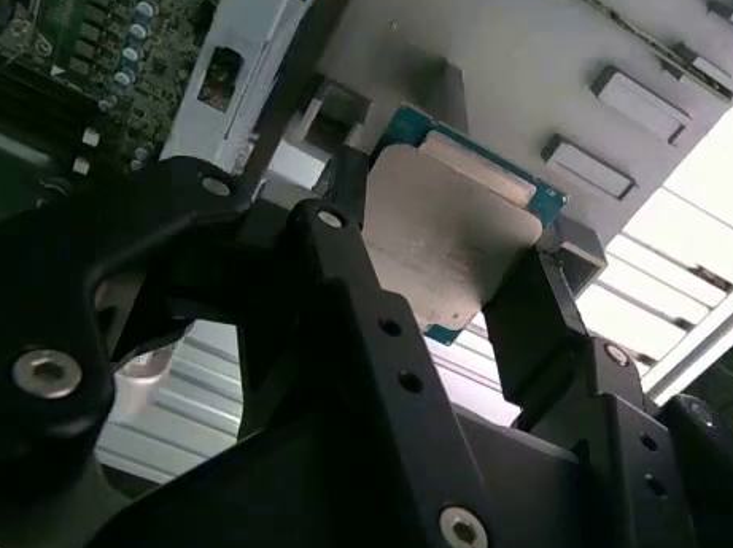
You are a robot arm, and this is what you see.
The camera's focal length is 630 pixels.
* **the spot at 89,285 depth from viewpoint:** 3 inches
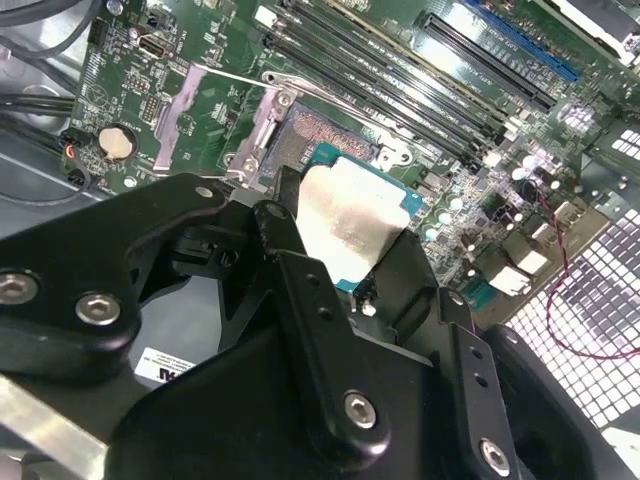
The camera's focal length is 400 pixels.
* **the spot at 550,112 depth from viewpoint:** 9 inches
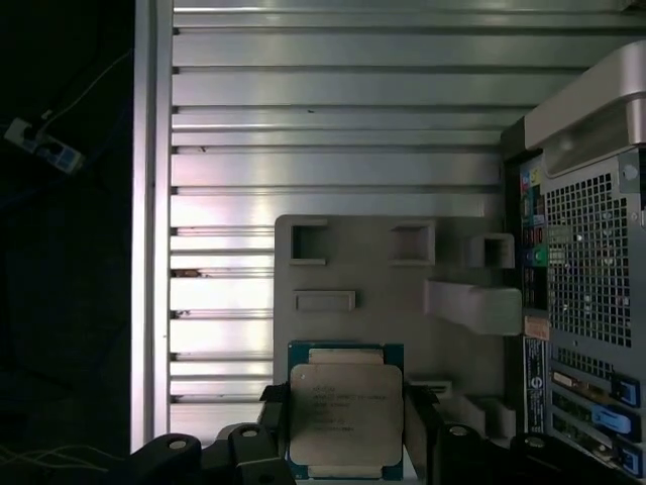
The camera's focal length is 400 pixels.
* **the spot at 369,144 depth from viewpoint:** 15 inches
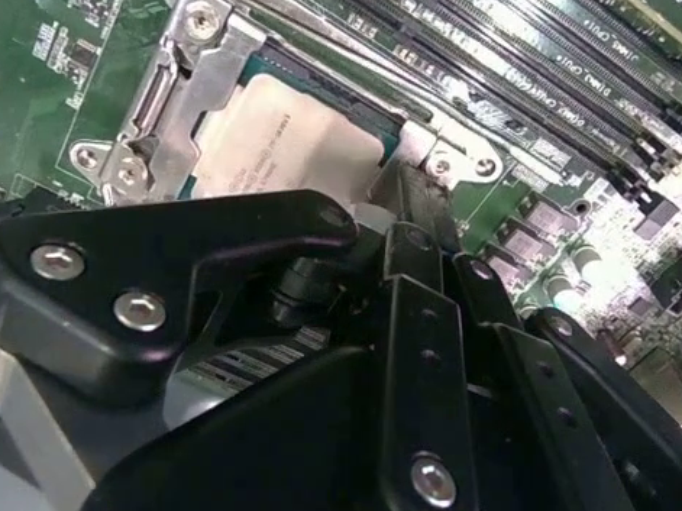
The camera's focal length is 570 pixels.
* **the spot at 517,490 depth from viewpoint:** 3 inches
